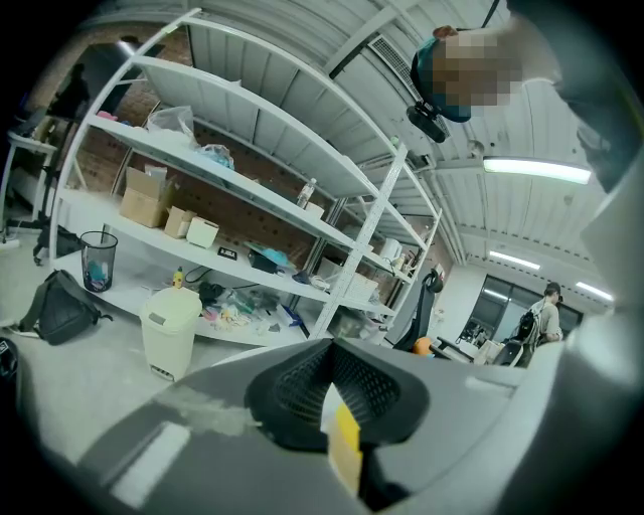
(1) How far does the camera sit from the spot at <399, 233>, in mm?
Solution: I'd estimate 1563 mm.
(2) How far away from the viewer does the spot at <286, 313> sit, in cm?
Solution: It's about 116.0 cm away.
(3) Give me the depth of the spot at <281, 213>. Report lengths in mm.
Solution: Close to 1191 mm.
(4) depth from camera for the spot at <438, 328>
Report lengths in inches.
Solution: Looks like 131.4 in.
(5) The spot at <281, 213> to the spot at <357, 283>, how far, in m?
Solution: Around 0.831 m.
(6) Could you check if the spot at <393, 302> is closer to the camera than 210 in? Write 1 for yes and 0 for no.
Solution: 1
